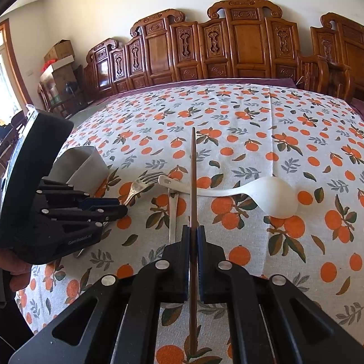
Tell me the distance between the camera and the white spoon at <272, 196>.
A) 6 in B) 17 in C) 10 in D) 28 in
Answer:
A
Tell me the distance between the camera and the carved wooden screens at <239, 48>.
A) 49 in B) 34 in
Answer:
B
Tell me the distance between the camera and the spot at pixel <87, 98>.
A) 19 in B) 29 in C) 43 in D) 65 in
Answer:
D
Tell me the distance between the camera and the spot at pixel <290, 96>.
A) 15 in B) 7 in
Answer:
A
